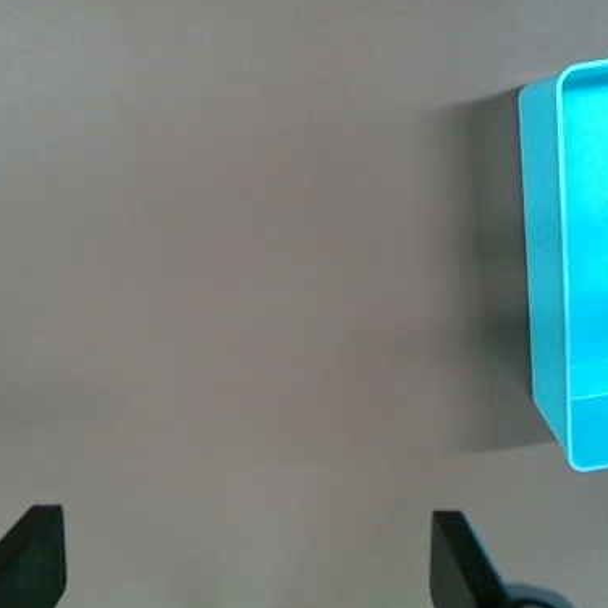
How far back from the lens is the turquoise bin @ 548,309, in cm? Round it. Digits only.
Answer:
53
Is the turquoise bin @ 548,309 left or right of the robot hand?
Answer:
right
